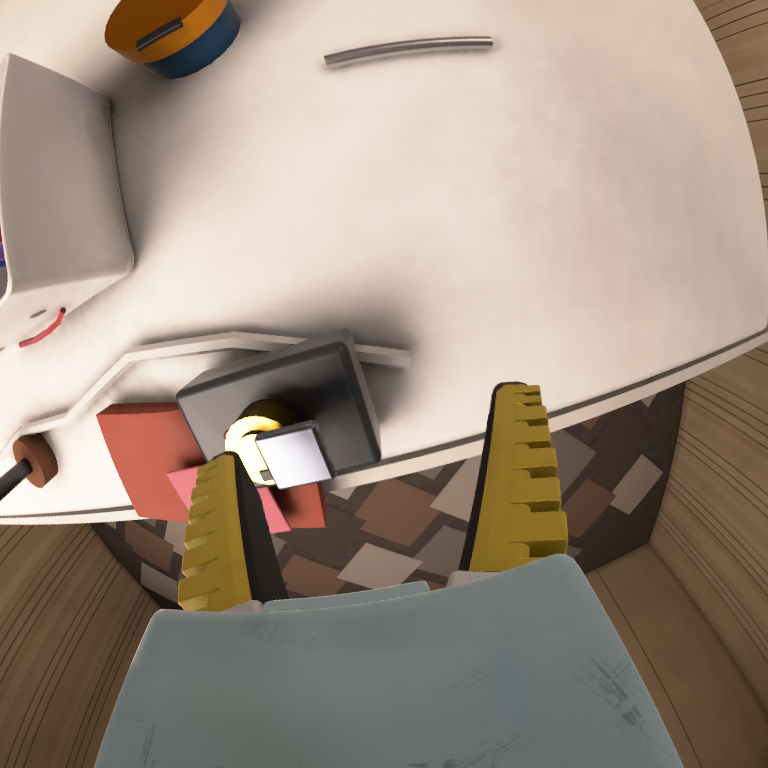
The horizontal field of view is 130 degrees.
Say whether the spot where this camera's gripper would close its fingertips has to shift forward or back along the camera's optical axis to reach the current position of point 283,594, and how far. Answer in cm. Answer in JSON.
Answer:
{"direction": "back", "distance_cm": 5.4}

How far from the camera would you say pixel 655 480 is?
1355 mm

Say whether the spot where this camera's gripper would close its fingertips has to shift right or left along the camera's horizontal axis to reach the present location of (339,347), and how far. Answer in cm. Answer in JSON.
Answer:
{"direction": "left", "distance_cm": 1.9}

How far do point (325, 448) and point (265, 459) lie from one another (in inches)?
1.33

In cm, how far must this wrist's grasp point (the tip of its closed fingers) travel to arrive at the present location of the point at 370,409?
9.9

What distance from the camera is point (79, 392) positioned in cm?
25.1

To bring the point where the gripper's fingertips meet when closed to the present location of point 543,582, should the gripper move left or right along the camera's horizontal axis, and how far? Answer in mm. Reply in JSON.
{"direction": "right", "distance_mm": 30}

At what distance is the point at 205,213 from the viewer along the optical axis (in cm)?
20.8

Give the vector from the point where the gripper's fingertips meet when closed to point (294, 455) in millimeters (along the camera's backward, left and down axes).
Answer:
(-34, 40, 11)

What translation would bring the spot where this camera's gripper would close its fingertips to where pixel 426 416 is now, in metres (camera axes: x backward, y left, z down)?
(-0.137, -0.042, 0.000)

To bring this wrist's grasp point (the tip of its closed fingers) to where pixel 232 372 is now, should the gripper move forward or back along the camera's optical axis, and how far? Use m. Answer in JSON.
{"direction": "forward", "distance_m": 0.068}

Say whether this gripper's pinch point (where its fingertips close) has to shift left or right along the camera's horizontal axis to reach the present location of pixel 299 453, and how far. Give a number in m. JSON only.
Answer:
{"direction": "left", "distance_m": 0.037}

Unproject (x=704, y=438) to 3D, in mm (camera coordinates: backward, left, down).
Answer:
(-1067, -1496, 254)

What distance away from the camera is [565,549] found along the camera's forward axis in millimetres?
56

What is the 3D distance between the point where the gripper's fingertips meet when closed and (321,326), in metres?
0.133

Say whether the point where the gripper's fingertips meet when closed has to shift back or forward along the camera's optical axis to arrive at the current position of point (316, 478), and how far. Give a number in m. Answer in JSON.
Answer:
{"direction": "forward", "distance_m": 0.040}

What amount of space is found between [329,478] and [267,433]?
4.1cm

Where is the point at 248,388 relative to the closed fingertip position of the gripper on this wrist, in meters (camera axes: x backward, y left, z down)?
(-0.066, 0.079, -0.024)

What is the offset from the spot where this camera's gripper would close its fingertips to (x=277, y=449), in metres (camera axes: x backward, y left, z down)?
(-0.033, 0.049, 0.007)

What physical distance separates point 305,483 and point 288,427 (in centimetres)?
3.4
